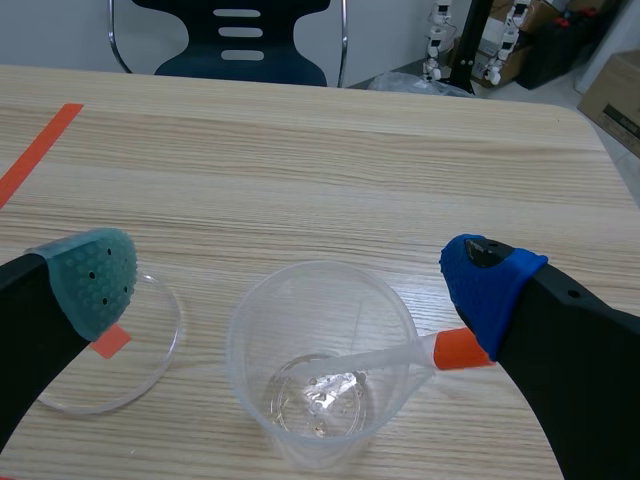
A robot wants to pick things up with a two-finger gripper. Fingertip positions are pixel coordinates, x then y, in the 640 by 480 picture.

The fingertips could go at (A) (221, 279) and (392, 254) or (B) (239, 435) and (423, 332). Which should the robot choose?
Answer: B

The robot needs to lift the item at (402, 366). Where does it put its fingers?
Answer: [[223, 333], [409, 306]]

